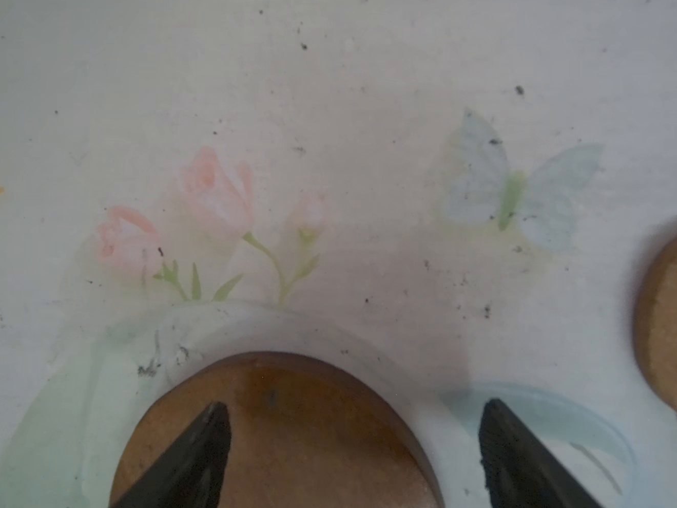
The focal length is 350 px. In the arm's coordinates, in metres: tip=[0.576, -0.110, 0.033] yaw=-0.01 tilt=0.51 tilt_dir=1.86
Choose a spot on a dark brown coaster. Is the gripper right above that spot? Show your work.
Dark brown coaster: pixel (282, 457)
Going straight down, the gripper lands at: (356, 417)
Gap right in the image ≈ -0.022 m
Gap up in the image ≈ -0.012 m
Image right, in the arm's axes = (cos(yaw), sin(yaw)) = (cos(-0.01), sin(-0.01)) = (1.000, -0.010)
Image up, in the arm's axes = (-sin(yaw), cos(yaw)) = (0.010, 1.000)
Move = gap right × image right + gap up × image up = -0.022 × (1.000, -0.010) + (-0.012) × (0.010, 1.000) = (-0.022, -0.012) m
Goal = tip + move = (0.576, -0.110) + (-0.022, -0.012) = (0.554, -0.122) m
Length of the move = √((-0.022)² + (-0.012)²) = 0.025 m
Lined up (within 0.02 m)? 0.025 ≥ 0.02, so no
